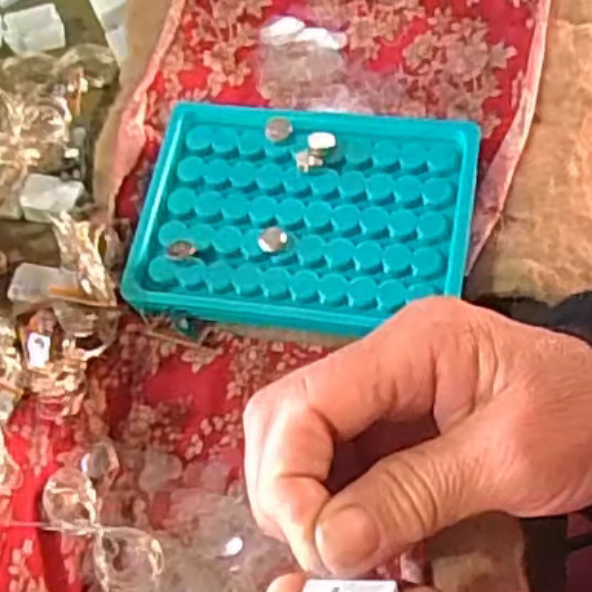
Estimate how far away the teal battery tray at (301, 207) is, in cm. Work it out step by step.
Edge pixels: (142, 207), (471, 235)
True size ~ 13.6 cm
Apparent size = sqrt((471 - 142)**2 + (235 - 207)**2) = 330 px
Focal length ~ 870 px
Depth = focal length * true size / apparent size = 870 * 13.6 / 330 = 35.9 cm
